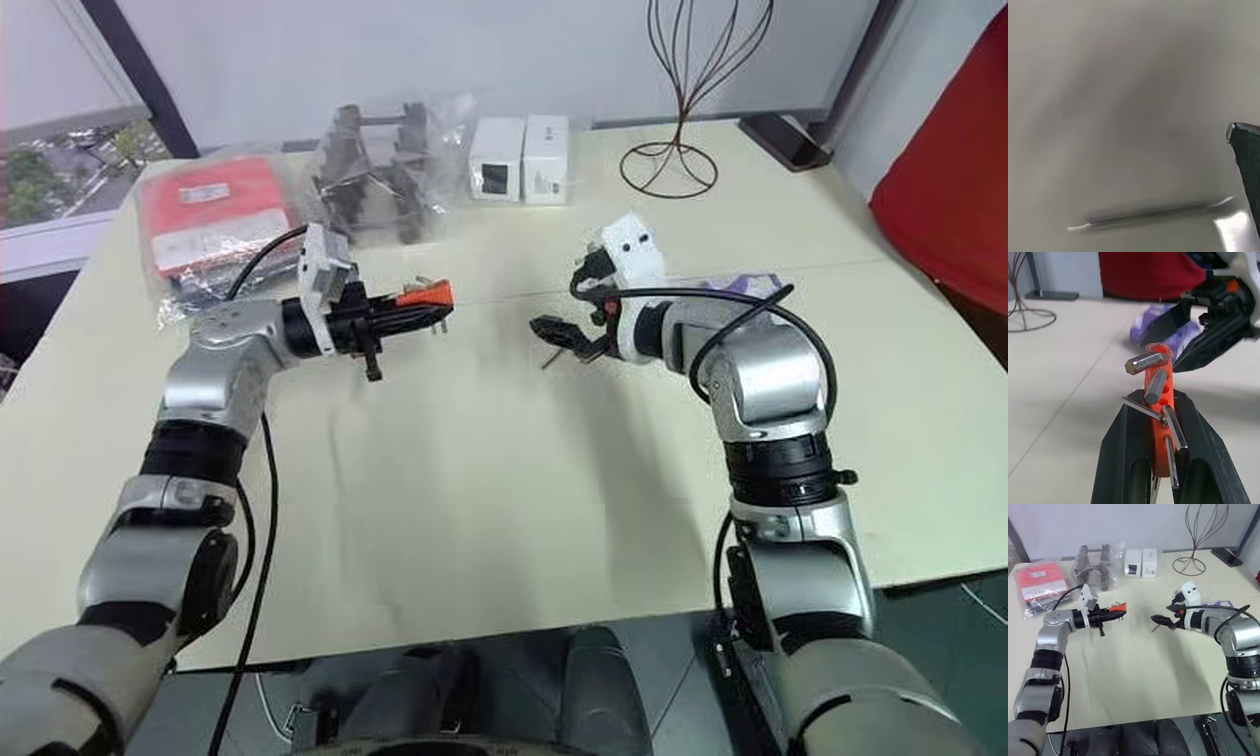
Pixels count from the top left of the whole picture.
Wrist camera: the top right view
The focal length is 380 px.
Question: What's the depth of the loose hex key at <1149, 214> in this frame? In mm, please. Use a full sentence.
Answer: From the lens, the loose hex key at <1149, 214> is about 168mm away.

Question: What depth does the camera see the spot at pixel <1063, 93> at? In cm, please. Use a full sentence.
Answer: The distance from the camera to the spot at pixel <1063, 93> is 21cm.

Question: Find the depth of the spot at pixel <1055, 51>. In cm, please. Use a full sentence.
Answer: Looking through the camera, the spot at pixel <1055, 51> is about 22cm away.

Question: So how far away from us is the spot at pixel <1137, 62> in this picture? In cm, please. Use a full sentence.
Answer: From the lens, the spot at pixel <1137, 62> is about 22cm away.

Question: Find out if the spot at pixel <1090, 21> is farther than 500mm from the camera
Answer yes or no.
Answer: No

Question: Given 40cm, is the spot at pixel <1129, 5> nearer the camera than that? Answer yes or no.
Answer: Yes

